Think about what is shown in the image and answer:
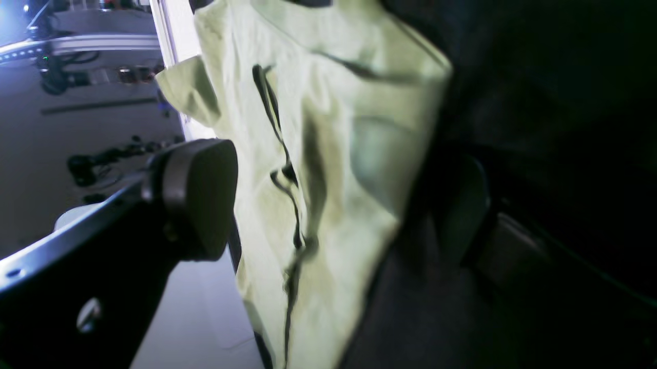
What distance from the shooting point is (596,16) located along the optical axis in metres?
0.06

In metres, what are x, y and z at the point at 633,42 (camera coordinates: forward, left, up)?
(0.053, -0.059, 0.028)

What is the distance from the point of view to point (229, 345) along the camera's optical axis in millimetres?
736

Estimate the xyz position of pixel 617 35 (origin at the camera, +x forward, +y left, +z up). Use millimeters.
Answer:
(55, -57, 30)

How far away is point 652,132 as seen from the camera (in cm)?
5.5

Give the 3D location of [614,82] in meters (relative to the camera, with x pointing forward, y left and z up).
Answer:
(0.057, -0.059, 0.021)

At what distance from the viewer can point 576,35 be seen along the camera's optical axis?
0.197ft

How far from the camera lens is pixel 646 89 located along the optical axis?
0.05 metres

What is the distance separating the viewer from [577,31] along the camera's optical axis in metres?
0.06

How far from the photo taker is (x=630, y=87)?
5.5 cm

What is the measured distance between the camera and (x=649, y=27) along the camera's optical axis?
0.167 ft

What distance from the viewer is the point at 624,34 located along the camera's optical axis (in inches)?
2.11
